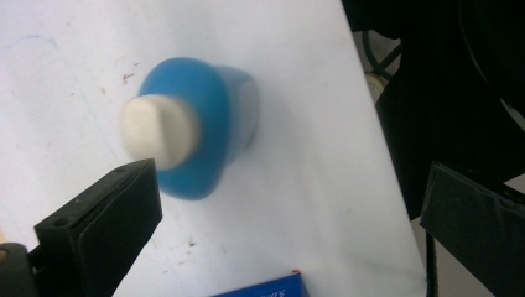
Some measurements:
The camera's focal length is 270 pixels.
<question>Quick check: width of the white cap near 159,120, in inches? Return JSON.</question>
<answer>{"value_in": 1.3}</answer>
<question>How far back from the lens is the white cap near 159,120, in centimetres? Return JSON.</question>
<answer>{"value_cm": 10.8}</answer>
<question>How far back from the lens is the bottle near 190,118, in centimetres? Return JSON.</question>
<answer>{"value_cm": 11.9}</answer>
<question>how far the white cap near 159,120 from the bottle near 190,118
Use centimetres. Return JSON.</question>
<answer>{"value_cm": 1.5}</answer>
